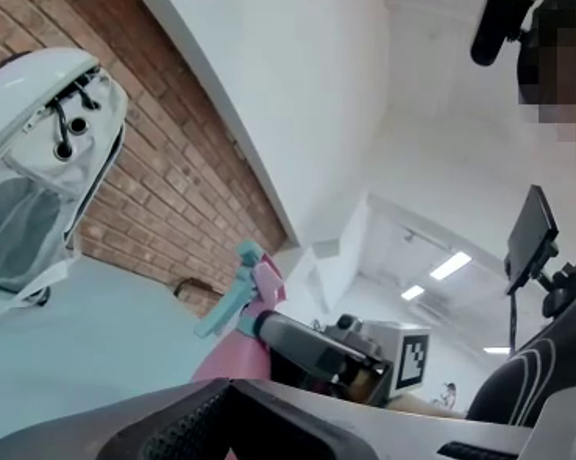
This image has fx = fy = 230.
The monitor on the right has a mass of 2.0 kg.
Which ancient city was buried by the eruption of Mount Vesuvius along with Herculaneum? Pompeii
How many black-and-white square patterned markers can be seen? One black-and-white square patterned marker can be seen.
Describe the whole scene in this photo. The view is strongly tilted and shows an indoor room with white walls, a brick section and ceiling lights. A white item with mesh and dark-ringed holes is on the left beside a pale blue-green surface, and a pink and teal spray bottle is near the middle. Robotic equipment and a dark monitor are toward the right.
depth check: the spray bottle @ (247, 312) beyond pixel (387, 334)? no
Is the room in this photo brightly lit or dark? The room is brightly lit.
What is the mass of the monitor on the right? The monitor's mass is 2.0 kg.
